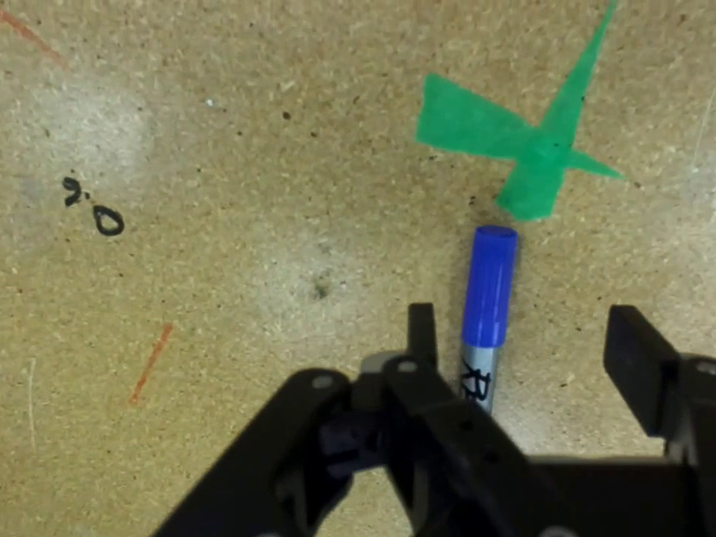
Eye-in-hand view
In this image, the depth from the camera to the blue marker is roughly 20.5 cm.
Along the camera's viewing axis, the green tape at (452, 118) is 20.2 cm out.
